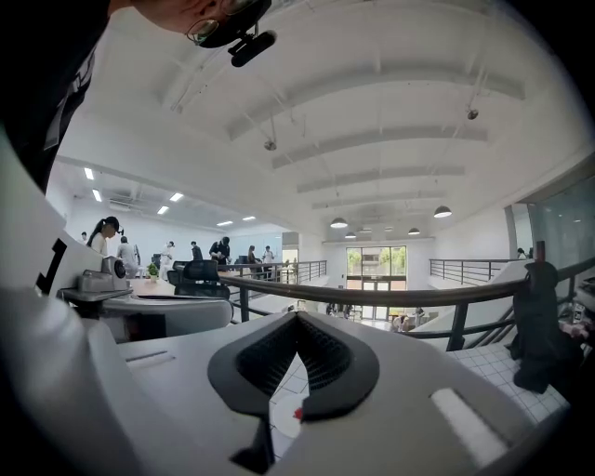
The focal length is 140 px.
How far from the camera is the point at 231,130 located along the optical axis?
2220 mm

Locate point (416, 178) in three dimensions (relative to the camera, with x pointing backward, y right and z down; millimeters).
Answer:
(-3364, 3631, -1941)

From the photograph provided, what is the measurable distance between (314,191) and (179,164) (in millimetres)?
3940

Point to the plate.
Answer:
[280, 416]

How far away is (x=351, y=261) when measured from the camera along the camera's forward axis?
246.76 inches

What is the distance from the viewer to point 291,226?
4858 millimetres

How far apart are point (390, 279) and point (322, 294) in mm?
6463

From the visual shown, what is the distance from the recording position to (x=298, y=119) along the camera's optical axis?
86.66 inches

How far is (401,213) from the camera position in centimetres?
506.0

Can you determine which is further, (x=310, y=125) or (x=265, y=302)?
(x=265, y=302)

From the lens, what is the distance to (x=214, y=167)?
7.264ft

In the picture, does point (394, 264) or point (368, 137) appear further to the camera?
point (394, 264)

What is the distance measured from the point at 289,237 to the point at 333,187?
253.3cm

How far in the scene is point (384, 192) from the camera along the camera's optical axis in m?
4.547

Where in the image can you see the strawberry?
(297, 414)

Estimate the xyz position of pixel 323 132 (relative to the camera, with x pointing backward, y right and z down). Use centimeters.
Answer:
(-255.2, 53.8, -232.6)

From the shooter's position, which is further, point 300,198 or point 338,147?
point 300,198

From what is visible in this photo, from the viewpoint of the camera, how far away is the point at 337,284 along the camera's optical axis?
6.261 m

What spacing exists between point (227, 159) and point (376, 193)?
4918mm
